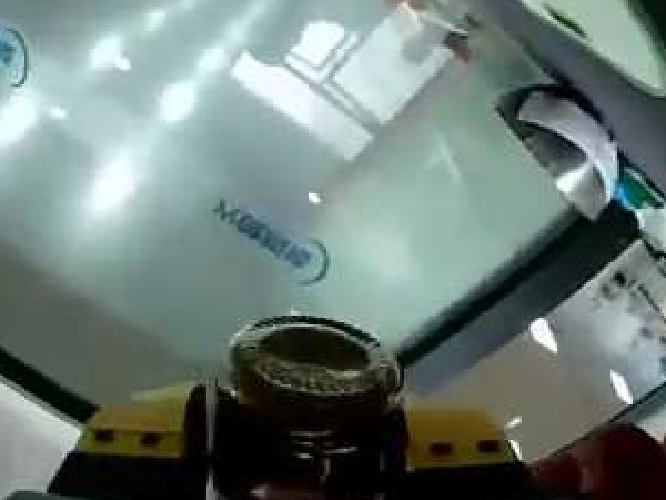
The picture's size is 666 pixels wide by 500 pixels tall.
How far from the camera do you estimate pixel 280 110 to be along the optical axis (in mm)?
701

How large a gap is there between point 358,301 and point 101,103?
0.613 m

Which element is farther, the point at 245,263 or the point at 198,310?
the point at 198,310

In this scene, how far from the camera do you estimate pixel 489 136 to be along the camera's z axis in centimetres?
73.0

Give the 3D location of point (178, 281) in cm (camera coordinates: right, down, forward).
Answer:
(-31.2, 7.0, 92.5)

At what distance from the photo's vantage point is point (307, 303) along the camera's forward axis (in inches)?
37.49

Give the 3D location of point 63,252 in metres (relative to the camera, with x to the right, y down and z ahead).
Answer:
(-0.576, 0.024, 0.896)

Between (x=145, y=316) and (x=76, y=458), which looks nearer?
(x=76, y=458)

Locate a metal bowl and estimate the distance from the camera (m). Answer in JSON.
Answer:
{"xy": [567, 116], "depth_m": 0.460}

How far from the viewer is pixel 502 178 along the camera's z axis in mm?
777

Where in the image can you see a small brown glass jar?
(309,398)

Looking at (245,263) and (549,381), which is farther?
(549,381)

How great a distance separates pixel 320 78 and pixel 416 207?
283 mm

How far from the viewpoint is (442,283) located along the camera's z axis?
3.015 ft

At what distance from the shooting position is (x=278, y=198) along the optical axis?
80.1cm

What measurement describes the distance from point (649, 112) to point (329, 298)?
76.1 centimetres

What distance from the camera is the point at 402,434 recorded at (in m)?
0.089

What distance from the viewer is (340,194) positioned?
0.795m

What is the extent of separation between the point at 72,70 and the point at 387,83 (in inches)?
20.49
